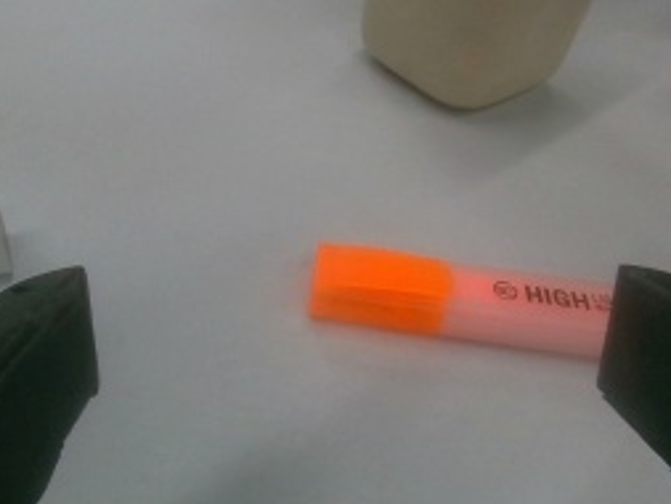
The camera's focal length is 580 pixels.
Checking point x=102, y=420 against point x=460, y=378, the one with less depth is point x=102, y=420.
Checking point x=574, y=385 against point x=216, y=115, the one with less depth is point x=574, y=385.
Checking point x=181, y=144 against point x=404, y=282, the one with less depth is point x=404, y=282.
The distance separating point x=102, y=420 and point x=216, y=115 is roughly 14 centimetres.
